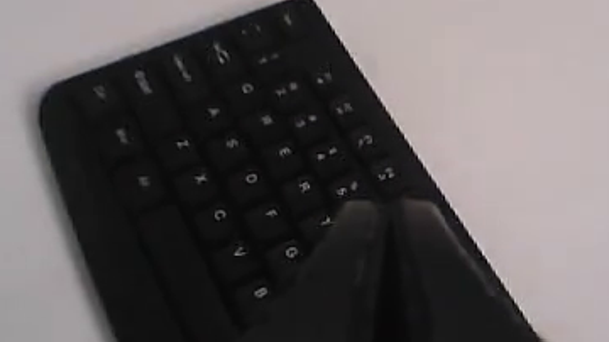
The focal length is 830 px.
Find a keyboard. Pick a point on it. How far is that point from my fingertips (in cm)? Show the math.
Where the fingertips would meet: at (387, 306), depth ~ 12.0 cm
Keyboard: at (210, 153), depth ~ 37.0 cm
Forward = object depth - fingertip depth = 37.0 - 12.0 = 25.0 cm
Right of the fingertips ~ -7.5 cm
Down from the fingertips ~ 0.2 cm
Total distance = sqrt(forward**2 + right**2 + down**2) = sqrt(25.0**2 + (-7.5)**2 + 0.2**2) = 26.1 cm
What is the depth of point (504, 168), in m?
0.42
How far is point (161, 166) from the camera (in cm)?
36.5
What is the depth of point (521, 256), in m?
0.39
